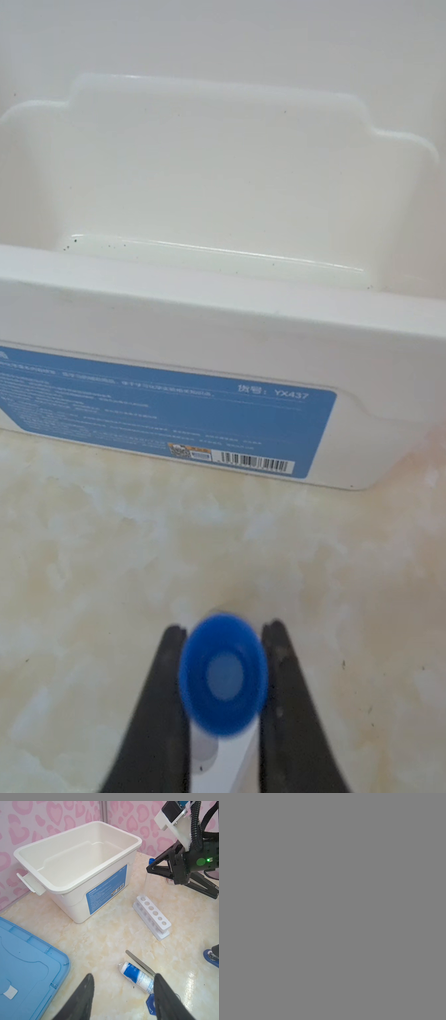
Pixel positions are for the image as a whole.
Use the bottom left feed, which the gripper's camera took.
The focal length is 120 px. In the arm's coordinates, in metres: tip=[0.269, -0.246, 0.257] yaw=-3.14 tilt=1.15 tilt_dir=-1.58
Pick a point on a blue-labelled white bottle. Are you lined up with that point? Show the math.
Blue-labelled white bottle: pixel (136, 976)
Going straight down, the gripper lands at: (118, 1005)
Gap right in the image: about 0.044 m
Gap up in the image: about 0.052 m
Image right, in the arm's axes = (cos(yaw), sin(yaw)) = (cos(-3.14), sin(-3.14)) = (-1.000, -0.002)
Image up, in the arm's axes = (-sin(yaw), cos(yaw)) = (0.002, -1.000)
Move = gap right * image right + gap up * image up = 0.044 * (-1.000, -0.002) + 0.052 * (0.002, -1.000) = (-0.044, -0.052) m
New position = tip + move = (0.269, -0.246) + (-0.044, -0.052) = (0.225, -0.298) m
Distance to move = sqrt((-0.044)^2 + (-0.052)^2) = 0.068 m
Lined up (within 0.02 m)? 0.068 >= 0.02, so no
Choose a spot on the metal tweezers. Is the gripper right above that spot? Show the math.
Metal tweezers: pixel (139, 962)
Going straight down, the gripper lands at: (118, 1005)
Gap right in the image: about 0.058 m
Gap up in the image: about 0.092 m
Image right, in the arm's axes = (cos(yaw), sin(yaw)) = (cos(-3.14), sin(-3.14)) = (-1.000, -0.002)
Image up, in the arm's axes = (-sin(yaw), cos(yaw)) = (0.002, -1.000)
Move = gap right * image right + gap up * image up = 0.058 * (-1.000, -0.002) + 0.092 * (0.002, -1.000) = (-0.058, -0.092) m
New position = tip + move = (0.269, -0.246) + (-0.058, -0.092) = (0.211, -0.338) m
Distance to move = sqrt((-0.058)^2 + (-0.092)^2) = 0.109 m
Lined up (within 0.02 m)? 0.109 >= 0.02, so no
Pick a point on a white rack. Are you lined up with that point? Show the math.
White rack: pixel (151, 914)
Going straight down, the gripper lands at: (118, 1005)
Gap right in the image: about 0.095 m
Gap up in the image: about 0.203 m
Image right, in the arm's axes = (cos(yaw), sin(yaw)) = (cos(-3.14), sin(-3.14)) = (-1.000, -0.002)
Image up, in the arm's axes = (-sin(yaw), cos(yaw)) = (0.002, -1.000)
Move = gap right * image right + gap up * image up = 0.095 * (-1.000, -0.002) + 0.203 * (0.002, -1.000) = (-0.095, -0.203) m
New position = tip + move = (0.269, -0.246) + (-0.095, -0.203) = (0.174, -0.449) m
Distance to move = sqrt((-0.095)^2 + (-0.203)^2) = 0.224 m
Lined up (within 0.02 m)? 0.224 >= 0.02, so no
